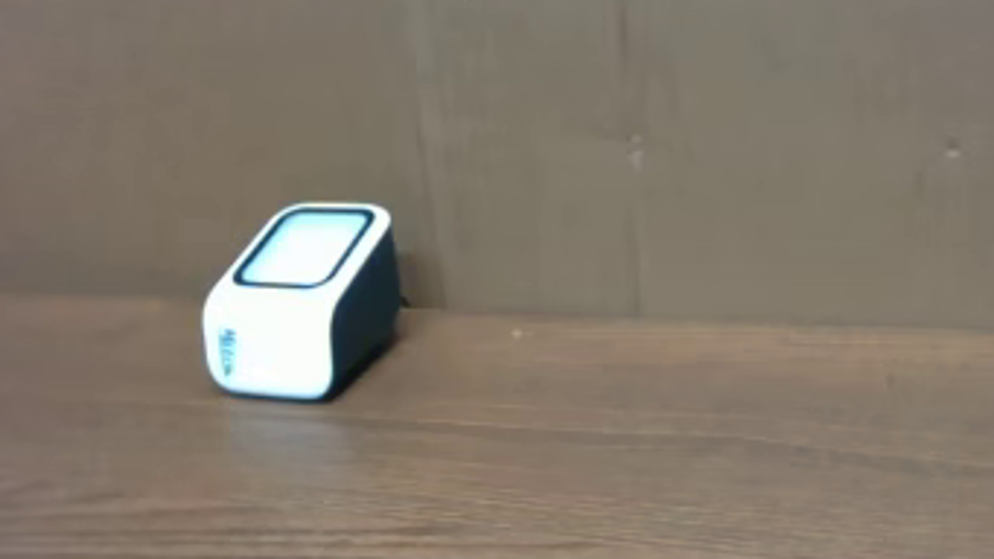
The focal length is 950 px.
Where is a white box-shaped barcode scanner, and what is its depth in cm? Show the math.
Location: (301, 307)
Edge pixels: (208, 302), (400, 302)
Size in the image = 400 - 208 = 192 px
Physical size: about 11.9 cm
Depth = focal length * physical size / size in the image = 950 * 11.9 / 192 = 58.9 cm
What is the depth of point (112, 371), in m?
0.637
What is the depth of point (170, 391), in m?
0.601
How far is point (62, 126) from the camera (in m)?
0.730
